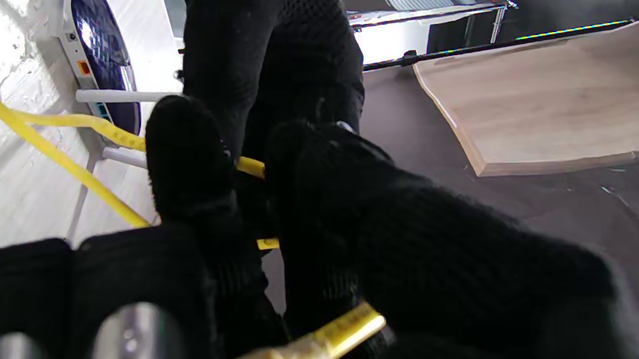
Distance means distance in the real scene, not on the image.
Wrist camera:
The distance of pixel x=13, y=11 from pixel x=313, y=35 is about 0.319 meters.
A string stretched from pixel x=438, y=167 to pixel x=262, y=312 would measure 0.722 meters.
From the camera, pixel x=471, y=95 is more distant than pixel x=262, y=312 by 0.862 meters.
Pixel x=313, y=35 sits 0.157 meters from the camera.
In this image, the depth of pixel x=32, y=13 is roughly 0.341 meters.
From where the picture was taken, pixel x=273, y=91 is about 0.167 meters away.
